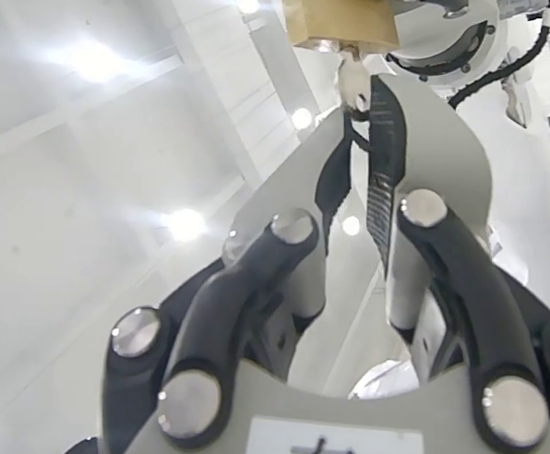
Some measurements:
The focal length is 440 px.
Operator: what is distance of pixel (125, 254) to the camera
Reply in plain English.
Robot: In this image, the depth of pixel (125, 254) is roughly 3.840 m.
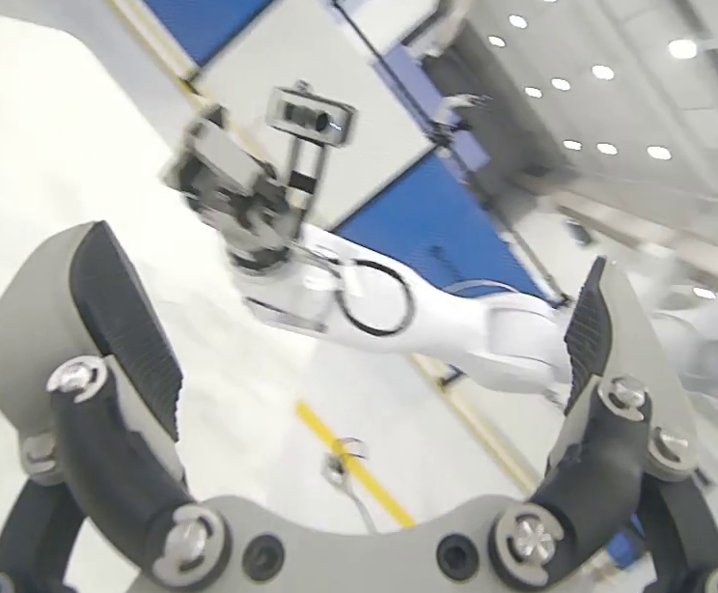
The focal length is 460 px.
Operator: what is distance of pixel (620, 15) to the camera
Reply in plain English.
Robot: In this image, the depth of pixel (620, 15) is roughly 4.657 m.
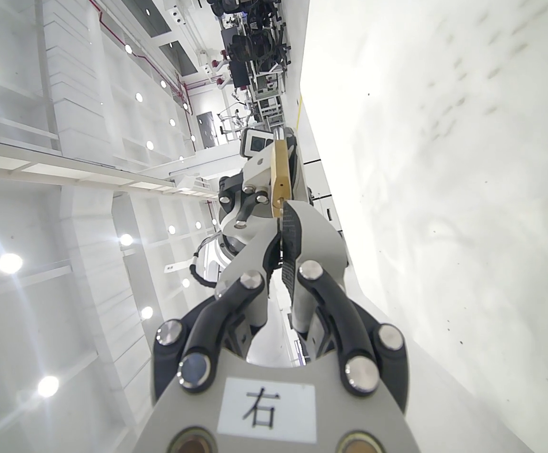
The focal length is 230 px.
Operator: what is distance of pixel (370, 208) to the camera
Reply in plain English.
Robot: In this image, the depth of pixel (370, 208) is roughly 0.364 m.
